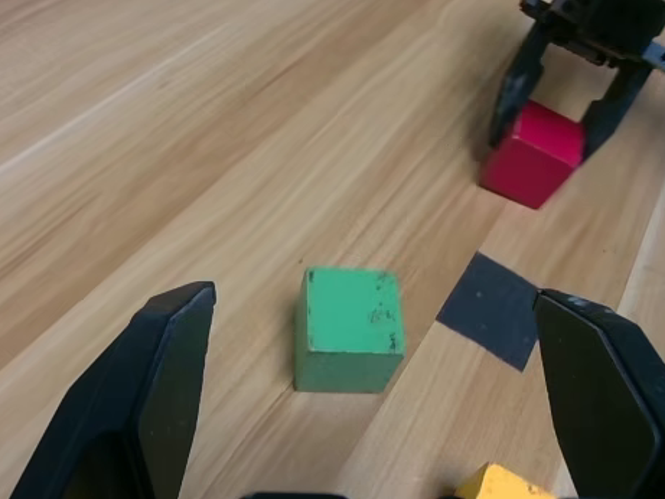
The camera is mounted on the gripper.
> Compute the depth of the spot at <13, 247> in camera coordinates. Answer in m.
roughly 0.270 m
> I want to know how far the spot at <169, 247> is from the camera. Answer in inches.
roughly 11.2 in
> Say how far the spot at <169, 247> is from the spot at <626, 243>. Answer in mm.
roughly 261 mm
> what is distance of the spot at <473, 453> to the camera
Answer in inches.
roughly 9.6 in
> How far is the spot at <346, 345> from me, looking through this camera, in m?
roughly 0.222 m
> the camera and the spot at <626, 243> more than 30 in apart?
nope
